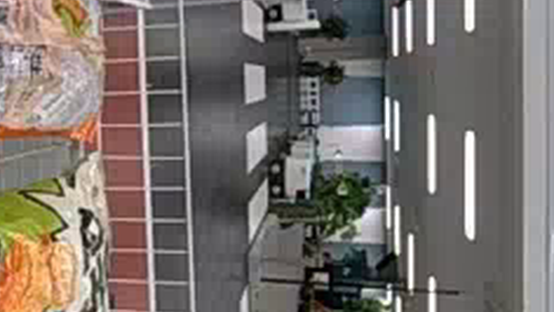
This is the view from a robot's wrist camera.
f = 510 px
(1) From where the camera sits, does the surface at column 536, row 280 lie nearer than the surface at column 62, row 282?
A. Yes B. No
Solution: B
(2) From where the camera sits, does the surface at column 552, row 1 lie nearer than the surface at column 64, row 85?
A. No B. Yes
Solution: A
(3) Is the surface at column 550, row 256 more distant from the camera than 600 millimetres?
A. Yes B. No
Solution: B
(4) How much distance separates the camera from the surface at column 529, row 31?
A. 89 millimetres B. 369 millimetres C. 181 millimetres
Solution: B
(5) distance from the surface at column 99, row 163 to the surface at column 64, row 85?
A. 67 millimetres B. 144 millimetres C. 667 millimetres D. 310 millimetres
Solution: B
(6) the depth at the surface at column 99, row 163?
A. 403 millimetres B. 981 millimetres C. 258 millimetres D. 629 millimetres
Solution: A
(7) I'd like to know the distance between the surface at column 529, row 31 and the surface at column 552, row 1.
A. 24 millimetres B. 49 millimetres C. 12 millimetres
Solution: A
